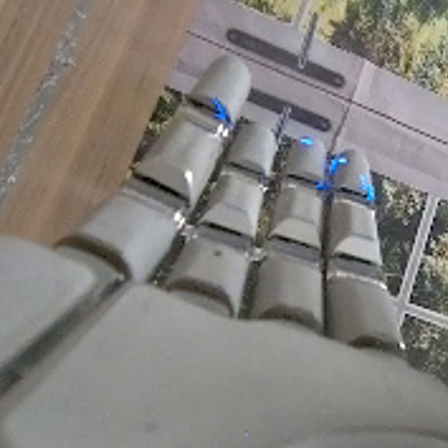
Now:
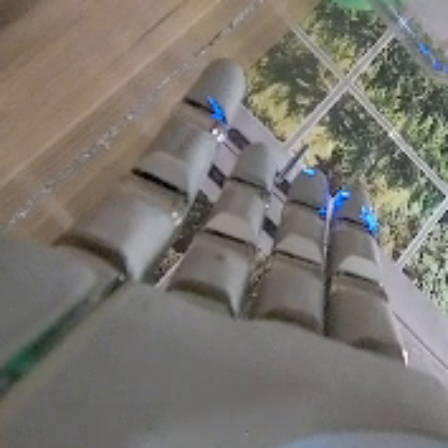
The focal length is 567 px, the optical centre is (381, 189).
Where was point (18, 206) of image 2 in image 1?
[1, 167]
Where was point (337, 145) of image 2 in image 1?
[349, 1]
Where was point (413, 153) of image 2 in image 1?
out of view
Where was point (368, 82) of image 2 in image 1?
out of view
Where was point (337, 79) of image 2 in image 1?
out of view
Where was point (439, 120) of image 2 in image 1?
out of view
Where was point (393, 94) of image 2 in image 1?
out of view
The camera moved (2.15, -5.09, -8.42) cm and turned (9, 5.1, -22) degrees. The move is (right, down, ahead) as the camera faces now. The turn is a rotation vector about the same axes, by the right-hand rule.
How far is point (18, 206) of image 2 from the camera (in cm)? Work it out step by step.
Match in image 1: (1, 167)
Lens distortion: small
Without the rotation = (1, 167) rotated by (-9, -5.1, 22) degrees = (-48, 97)
Disparity in y = 97 − 206 = -109 px
Pixels from centre = 97 − 189 = -92 px
Depth = (focal length × move down − pixels from centre × move ahead) ÷ disparity = (567 × (-5.09) − (-92) × (-8.42)) ÷ (-109) = (-2886.03 − 774.64) ÷ (-109) = -3660.67 ÷ (-109) = 33.6 cm
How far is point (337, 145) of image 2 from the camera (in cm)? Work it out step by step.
Match in image 1: (349, 1)
Lens distortion: small, but non-square pixels can throw off triangulation
Depth ≈ 70.7 cm
